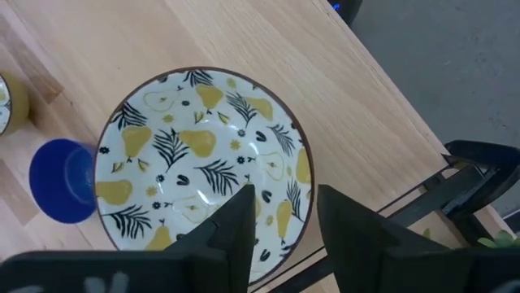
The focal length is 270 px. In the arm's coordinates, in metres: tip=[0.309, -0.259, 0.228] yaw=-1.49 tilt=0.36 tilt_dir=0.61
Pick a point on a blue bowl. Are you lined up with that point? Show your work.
Blue bowl: at (62, 163)
Going straight down, the gripper lands at: (292, 178)
Gap right in the picture ≈ -0.357 m
Gap up in the picture ≈ -0.018 m, after correcting for the viewing angle (in raw pixels, the point is above the landing spot)
Picture right, in the arm's axes = (cos(yaw), sin(yaw)) = (cos(-1.49), sin(-1.49)) = (0.081, -0.997)
Picture up, in the arm's axes = (-sin(yaw), cos(yaw)) = (0.997, 0.081)
Move = gap right × picture right + gap up × picture up = -0.357 × (0.081, -0.997) + (-0.018) × (0.997, 0.081) = (-0.047, 0.354) m
Target = tip + move = (0.309, -0.259) + (-0.047, 0.354) = (0.262, 0.095) m
Distance to move = √((-0.047)² + 0.354²) = 0.357 m
Lined up (within 0.02 m)? 0.357 ≥ 0.02, so no
